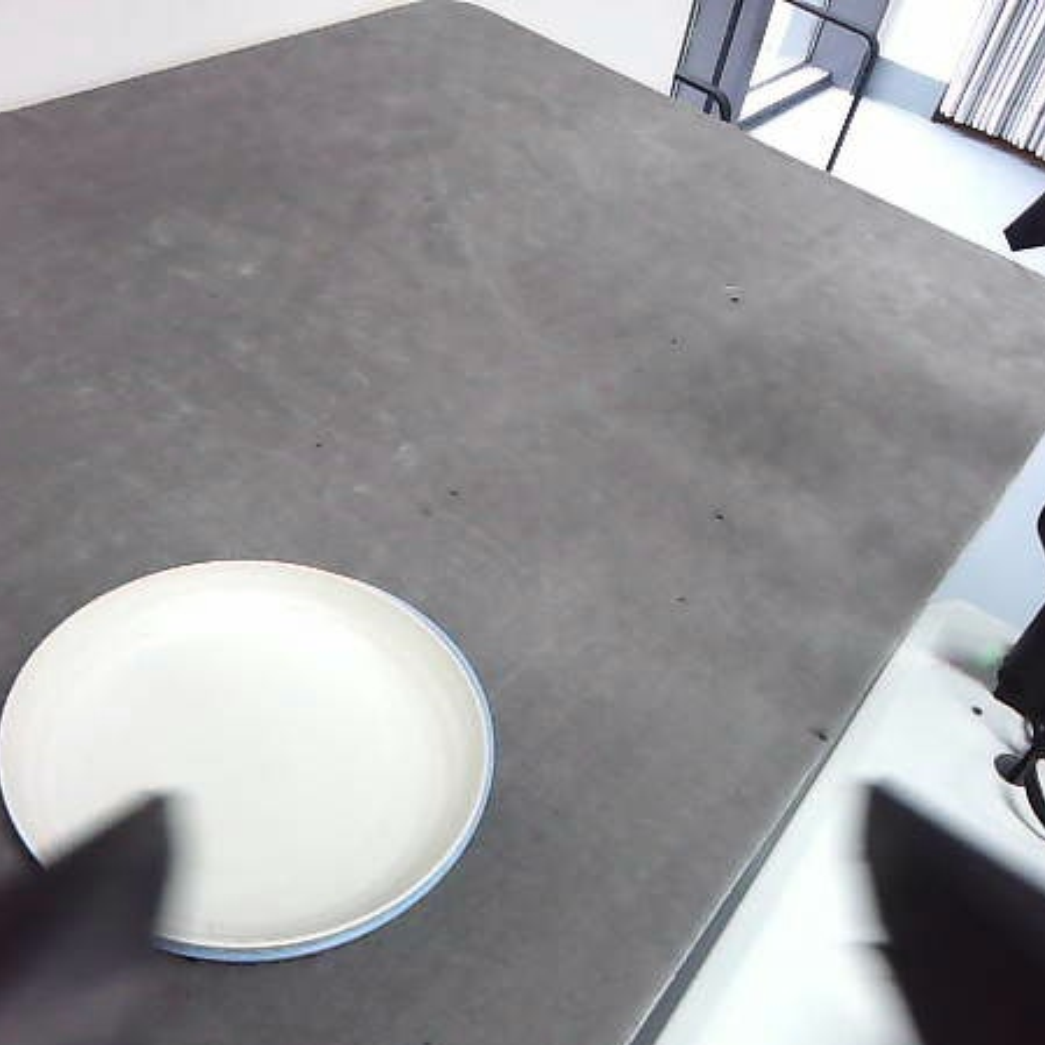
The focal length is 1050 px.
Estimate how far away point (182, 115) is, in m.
0.88
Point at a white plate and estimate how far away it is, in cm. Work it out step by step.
Pixel: (308, 720)
Endpoints: (66, 621), (436, 880)
Size in the image = √((436 − 66)² + (880 − 621)²) = 452 px
Actual size ≈ 20.6 cm
Depth = focal length × actual size / size in the image = 1050 × 20.6 / 452 = 47.9 cm
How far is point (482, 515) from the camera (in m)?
0.61
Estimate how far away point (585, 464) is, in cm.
66.2
